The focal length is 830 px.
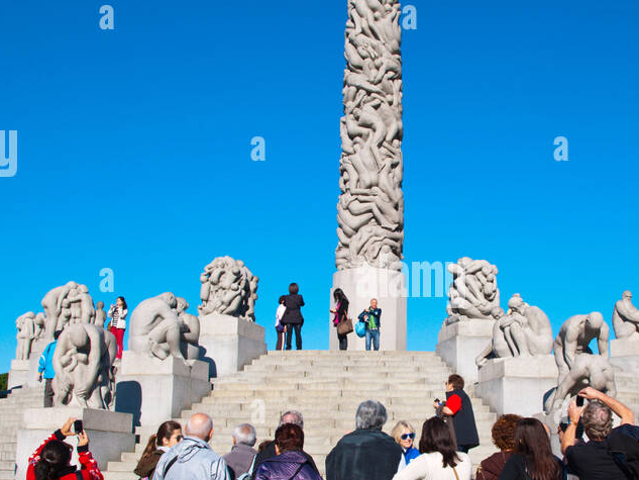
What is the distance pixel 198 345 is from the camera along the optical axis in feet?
58.9

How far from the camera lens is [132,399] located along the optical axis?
1491 cm

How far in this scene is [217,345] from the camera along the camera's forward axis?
60.8 ft

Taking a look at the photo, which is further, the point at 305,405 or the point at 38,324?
the point at 38,324

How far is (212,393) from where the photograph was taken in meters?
16.4

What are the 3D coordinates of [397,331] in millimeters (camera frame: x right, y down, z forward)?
(2438, 2879, 25729)

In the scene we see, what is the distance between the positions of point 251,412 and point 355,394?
1.93 meters

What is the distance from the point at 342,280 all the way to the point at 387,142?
4795 millimetres

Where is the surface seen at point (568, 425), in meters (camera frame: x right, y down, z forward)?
(1.97, 1.47, 6.29)

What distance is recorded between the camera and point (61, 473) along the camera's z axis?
470 cm

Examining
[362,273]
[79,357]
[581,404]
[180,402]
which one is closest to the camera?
[581,404]

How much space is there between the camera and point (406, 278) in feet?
86.9

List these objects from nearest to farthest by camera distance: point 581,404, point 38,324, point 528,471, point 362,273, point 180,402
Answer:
point 528,471 < point 581,404 < point 180,402 < point 38,324 < point 362,273

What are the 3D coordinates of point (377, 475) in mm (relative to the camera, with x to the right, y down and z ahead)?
(347, 1434, 4933)

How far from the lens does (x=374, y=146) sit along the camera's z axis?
89.5ft

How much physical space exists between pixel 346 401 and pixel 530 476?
10250mm

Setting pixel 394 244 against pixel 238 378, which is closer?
pixel 238 378

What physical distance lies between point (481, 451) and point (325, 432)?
250cm

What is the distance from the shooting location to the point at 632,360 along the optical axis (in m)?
18.0

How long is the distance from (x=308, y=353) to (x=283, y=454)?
14936 millimetres

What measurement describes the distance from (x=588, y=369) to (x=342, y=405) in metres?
4.64

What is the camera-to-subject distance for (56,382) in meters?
12.6

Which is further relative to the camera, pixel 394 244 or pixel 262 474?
pixel 394 244
